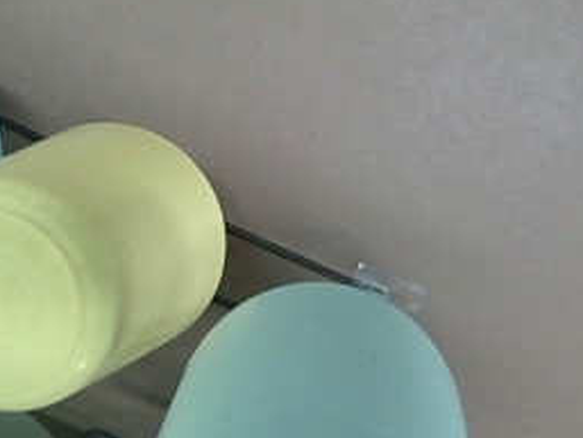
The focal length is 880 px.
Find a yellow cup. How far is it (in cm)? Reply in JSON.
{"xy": [64, 262], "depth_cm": 20.6}
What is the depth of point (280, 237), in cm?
36.7
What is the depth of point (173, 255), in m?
0.25
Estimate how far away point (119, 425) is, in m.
0.38
